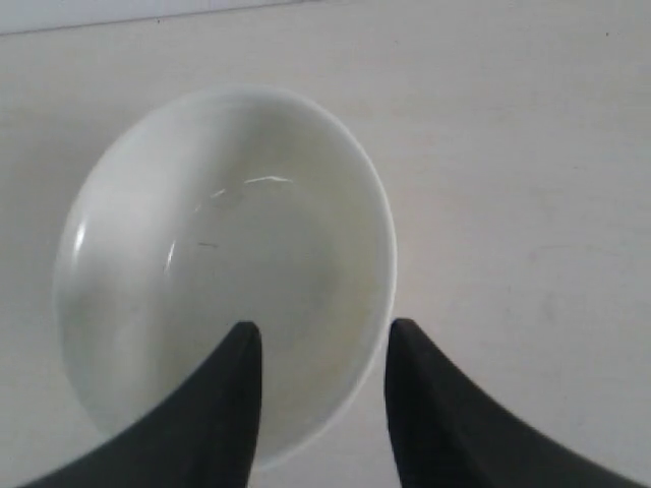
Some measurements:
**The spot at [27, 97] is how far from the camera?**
28.3 cm or so.

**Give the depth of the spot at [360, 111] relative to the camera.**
21.1 cm.

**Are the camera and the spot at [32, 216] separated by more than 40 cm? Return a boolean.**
false

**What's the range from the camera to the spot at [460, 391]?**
8.5 cm or so.

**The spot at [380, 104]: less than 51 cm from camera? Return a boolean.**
true

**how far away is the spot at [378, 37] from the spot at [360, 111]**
I'd say 3.4 cm.

